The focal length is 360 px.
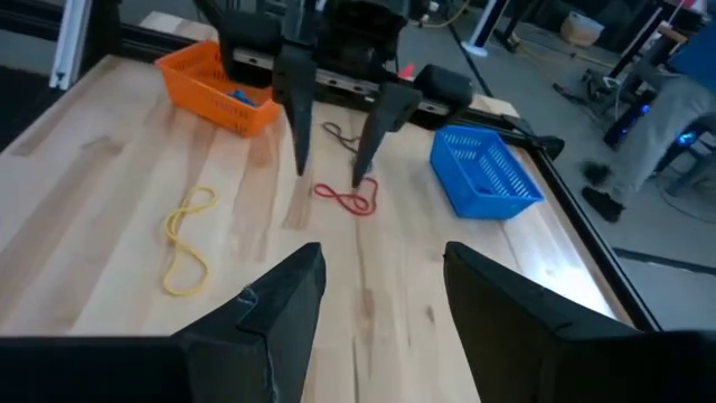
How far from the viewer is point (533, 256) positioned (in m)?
0.479

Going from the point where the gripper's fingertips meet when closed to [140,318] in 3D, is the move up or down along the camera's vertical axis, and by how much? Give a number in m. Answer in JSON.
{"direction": "down", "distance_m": 0.078}

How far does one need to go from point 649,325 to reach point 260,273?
45.5cm

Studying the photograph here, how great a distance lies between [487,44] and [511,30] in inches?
14.85

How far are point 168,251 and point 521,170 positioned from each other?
45.7 cm

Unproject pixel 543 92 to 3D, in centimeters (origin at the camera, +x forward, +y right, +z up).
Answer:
(344.1, 177.3, 100.6)

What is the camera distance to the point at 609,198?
2.318 metres

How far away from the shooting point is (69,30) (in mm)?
458

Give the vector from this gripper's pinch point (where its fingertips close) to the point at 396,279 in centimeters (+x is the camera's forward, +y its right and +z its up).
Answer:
(28.2, 3.2, -6.8)

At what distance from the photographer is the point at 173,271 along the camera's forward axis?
32.8 cm

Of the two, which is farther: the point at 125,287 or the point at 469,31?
the point at 469,31

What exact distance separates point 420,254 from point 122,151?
35.9cm

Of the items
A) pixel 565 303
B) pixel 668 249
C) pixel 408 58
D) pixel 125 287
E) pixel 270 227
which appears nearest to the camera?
pixel 565 303

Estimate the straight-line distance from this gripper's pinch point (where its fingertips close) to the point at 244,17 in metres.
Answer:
0.215

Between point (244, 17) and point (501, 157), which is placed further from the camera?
point (501, 157)

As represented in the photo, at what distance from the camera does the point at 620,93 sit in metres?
3.320

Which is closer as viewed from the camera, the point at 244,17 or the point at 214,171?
the point at 244,17

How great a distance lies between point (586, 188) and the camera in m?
2.358

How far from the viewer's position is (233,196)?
410 mm

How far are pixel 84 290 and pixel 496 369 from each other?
33.5 centimetres

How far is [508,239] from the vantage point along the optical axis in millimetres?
492

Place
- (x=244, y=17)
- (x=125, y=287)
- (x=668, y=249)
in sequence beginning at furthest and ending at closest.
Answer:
(x=668, y=249) → (x=125, y=287) → (x=244, y=17)

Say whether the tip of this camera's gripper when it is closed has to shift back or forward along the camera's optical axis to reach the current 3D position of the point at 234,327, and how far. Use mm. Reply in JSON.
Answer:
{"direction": "back", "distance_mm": 49}

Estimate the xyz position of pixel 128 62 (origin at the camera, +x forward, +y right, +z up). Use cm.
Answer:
(53.3, -33.7, 20.1)

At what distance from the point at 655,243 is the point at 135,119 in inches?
106.59

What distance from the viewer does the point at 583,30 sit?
14.872 feet

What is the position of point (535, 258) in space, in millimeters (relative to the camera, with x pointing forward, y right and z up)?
(479, 236, -79)
